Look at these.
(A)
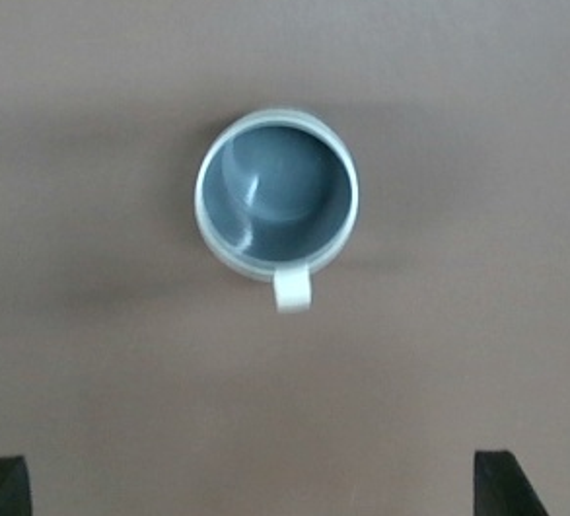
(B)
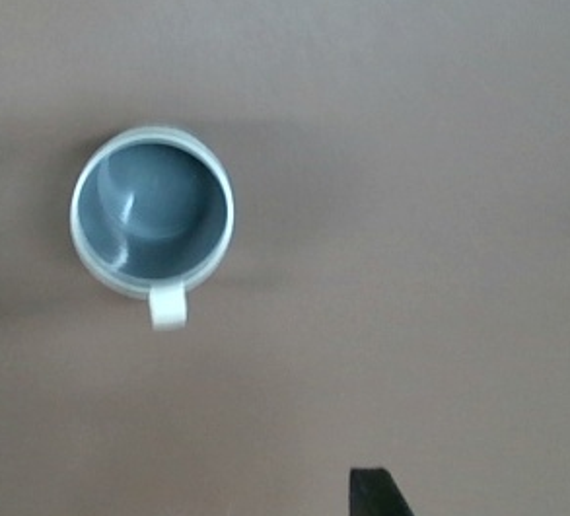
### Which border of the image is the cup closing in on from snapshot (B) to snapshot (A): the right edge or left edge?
right edge

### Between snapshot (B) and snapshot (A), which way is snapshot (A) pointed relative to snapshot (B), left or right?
left

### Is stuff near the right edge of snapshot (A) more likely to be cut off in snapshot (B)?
no

